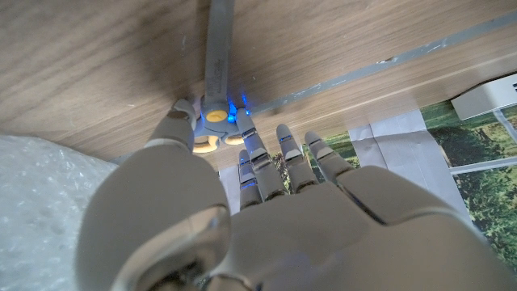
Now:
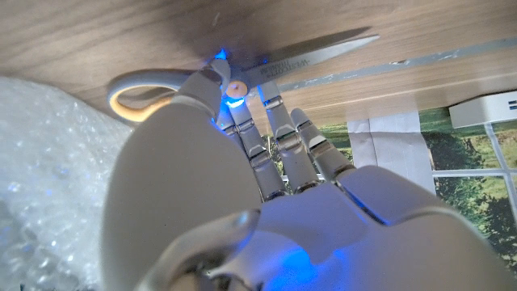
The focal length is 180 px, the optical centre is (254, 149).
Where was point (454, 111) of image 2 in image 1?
[457, 103]
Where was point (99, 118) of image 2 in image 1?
[88, 163]
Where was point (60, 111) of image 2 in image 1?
[41, 161]
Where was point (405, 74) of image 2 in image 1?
[396, 72]
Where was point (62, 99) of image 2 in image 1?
[45, 149]
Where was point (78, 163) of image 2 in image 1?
[57, 214]
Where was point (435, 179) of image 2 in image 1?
[455, 177]
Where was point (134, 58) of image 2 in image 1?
[110, 96]
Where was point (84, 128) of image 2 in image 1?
[71, 174]
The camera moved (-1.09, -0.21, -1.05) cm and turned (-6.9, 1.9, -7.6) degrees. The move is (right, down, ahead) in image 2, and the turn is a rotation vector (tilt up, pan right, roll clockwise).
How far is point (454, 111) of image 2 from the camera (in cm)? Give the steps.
Same point in image 1: (457, 103)
Lens distortion: small
With the camera's turn undone = (457, 103) rotated by (6.9, -1.9, 7.6) degrees = (455, 108)
Shift in y = 108 - 111 = -3 px, too small to triangulate
Depth ~ 38.0 cm
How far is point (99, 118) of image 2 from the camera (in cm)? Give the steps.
Same point in image 1: (88, 163)
Lens distortion: small
With the camera's turn undone = (88, 163) rotated by (6.9, -1.9, 7.6) degrees = (77, 118)
Shift in x = 77 - 99 = -22 px
Pixels from centre = 77 - 254 = -177 px
Depth = (focal length * move right - pixels from centre * move ahead) / shift = (180 * (-1.09) - (-177) * (-1.05)) / (-22) = (-196.2 - 185.85) / (-22) = -382.05 / (-22) = 17.4 cm
